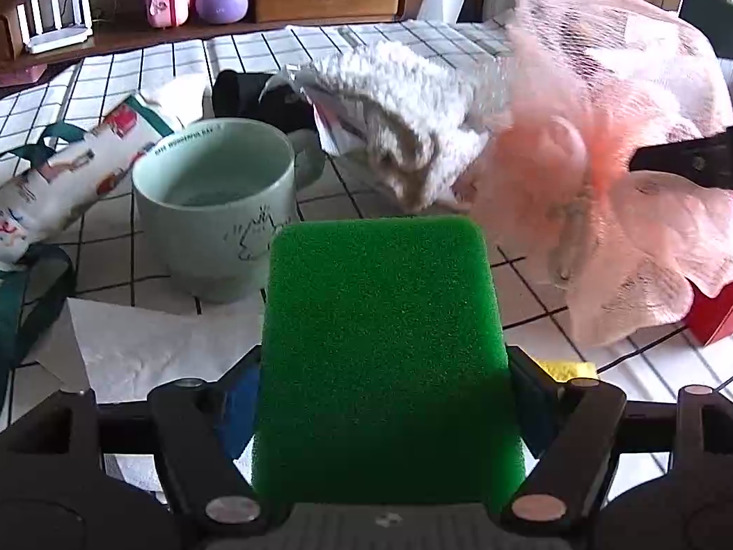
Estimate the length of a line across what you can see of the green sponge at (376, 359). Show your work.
Actual span: about 6.5 cm
Endpoints: (261, 356), (506, 363)
Span in the image = sqrt((506 - 261)^2 + (363 - 356)^2) = 245 px
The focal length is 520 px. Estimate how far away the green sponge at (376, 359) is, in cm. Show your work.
Distance from the camera = focal length * actual span / span in the image = 520 * 6.5 / 245 = 13.8 cm
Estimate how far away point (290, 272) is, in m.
0.15
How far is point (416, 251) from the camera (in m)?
0.15
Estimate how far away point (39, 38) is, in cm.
141.7
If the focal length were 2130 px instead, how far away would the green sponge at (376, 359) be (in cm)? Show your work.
Distance from the camera = focal length * actual span / span in the image = 2130 * 6.5 / 245 = 56.5 cm
